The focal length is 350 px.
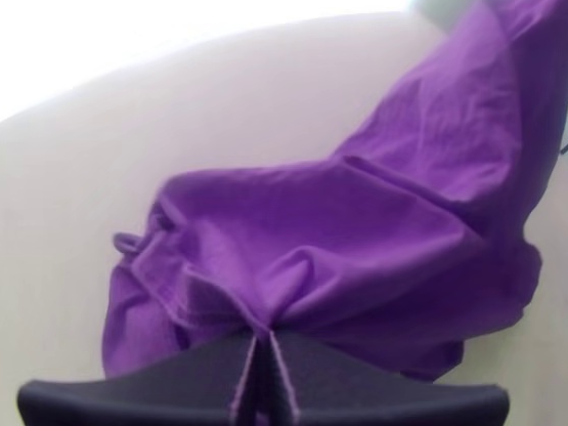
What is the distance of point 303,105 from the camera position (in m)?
0.423

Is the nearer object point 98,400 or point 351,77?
point 98,400

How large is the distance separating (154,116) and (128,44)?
30.8cm

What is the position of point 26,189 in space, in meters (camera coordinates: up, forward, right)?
(0.029, 0.288, -0.260)

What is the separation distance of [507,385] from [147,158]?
46.1 cm

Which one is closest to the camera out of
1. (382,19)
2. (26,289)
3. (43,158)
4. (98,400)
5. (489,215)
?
(98,400)

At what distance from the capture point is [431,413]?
3.7 cm

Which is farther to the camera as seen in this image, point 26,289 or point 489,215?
point 26,289

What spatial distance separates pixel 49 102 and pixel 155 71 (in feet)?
0.459

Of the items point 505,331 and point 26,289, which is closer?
point 26,289

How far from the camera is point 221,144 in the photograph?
0.365 meters

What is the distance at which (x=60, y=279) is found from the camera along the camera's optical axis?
0.258m

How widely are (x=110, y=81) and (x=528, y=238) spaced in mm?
598

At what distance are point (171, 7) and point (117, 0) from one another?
11.5 centimetres

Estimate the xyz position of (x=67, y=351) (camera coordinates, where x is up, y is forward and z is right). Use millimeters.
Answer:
(-110, 231, -175)

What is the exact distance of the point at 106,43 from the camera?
1.797 feet

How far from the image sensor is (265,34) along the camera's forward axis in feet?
1.606

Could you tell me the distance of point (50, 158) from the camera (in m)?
0.312

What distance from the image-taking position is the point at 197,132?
0.366 meters

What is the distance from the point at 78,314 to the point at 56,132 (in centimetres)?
21.1

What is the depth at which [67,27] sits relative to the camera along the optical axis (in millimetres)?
472

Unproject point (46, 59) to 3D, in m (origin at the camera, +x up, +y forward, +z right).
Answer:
(0.290, 0.491, -0.421)

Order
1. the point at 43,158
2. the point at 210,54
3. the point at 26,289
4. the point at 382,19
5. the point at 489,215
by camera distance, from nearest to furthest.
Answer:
the point at 489,215 < the point at 26,289 < the point at 43,158 < the point at 210,54 < the point at 382,19
